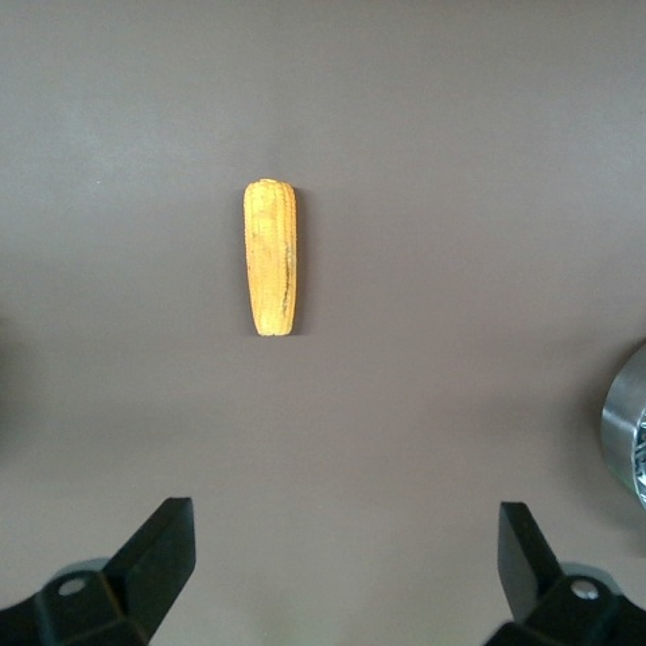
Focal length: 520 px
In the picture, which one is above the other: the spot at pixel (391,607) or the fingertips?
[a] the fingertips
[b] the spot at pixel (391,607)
a
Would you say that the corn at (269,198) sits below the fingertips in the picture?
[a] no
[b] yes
a
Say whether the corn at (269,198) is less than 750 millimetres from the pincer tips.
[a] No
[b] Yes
b
